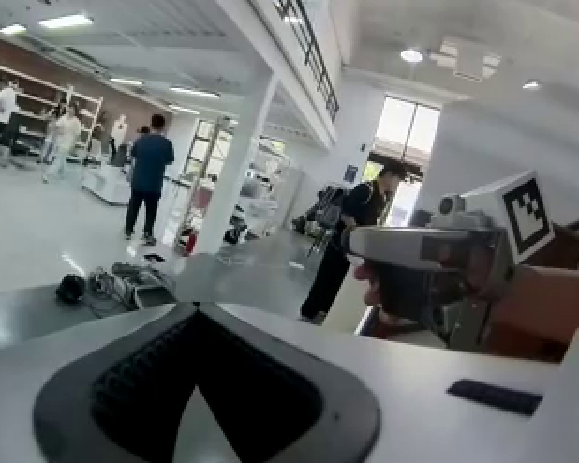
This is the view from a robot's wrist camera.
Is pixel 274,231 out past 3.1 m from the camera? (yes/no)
yes
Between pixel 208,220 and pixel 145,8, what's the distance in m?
2.73 m
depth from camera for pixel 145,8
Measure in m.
2.29 m
